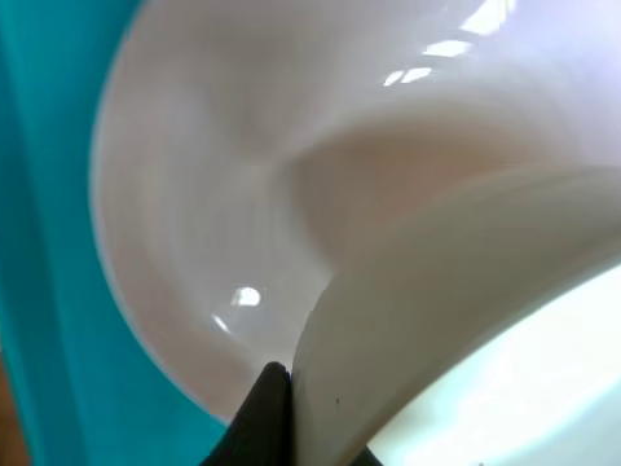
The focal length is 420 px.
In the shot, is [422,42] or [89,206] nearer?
[422,42]

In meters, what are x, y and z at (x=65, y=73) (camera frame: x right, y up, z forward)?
(-0.077, 0.050, 0.127)

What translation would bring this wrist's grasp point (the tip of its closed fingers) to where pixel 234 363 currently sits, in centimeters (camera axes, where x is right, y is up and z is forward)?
(-2.3, -1.3, 5.7)

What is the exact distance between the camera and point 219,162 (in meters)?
0.132

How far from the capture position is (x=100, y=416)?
0.608ft

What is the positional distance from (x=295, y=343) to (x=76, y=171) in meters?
0.097

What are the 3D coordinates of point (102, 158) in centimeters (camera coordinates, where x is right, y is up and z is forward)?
(-6.1, 2.2, 12.1)

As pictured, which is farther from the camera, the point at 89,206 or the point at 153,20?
the point at 89,206

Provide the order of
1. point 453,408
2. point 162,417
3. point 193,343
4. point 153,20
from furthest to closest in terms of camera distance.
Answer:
1. point 162,417
2. point 193,343
3. point 453,408
4. point 153,20

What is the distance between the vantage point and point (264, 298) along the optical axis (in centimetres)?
14.8

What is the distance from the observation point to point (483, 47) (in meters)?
0.115

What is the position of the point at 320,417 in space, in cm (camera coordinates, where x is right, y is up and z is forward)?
(0.1, -3.0, 6.7)

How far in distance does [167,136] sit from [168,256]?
0.132 feet

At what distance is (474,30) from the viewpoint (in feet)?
0.373

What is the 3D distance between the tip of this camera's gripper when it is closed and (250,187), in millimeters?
64

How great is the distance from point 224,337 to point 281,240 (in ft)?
0.138

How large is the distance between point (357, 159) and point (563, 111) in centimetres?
5.9

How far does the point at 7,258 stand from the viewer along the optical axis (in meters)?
0.142

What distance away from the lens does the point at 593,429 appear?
0.398ft

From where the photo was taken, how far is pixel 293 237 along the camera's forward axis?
141mm

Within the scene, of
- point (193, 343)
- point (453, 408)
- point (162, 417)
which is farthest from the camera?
point (162, 417)

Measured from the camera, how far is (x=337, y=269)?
14.3cm

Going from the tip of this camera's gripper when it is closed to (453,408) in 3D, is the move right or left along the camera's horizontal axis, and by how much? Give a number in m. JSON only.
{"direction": "right", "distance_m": 0.047}

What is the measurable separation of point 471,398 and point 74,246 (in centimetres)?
14.4

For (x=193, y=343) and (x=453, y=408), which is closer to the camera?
(x=453, y=408)

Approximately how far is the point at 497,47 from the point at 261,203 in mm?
81

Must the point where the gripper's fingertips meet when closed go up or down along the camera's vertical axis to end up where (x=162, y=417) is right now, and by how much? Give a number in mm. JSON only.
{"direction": "down", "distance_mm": 48}
